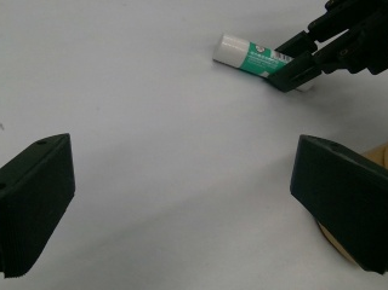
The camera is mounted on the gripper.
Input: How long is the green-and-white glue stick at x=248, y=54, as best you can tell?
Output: 6.1 centimetres.
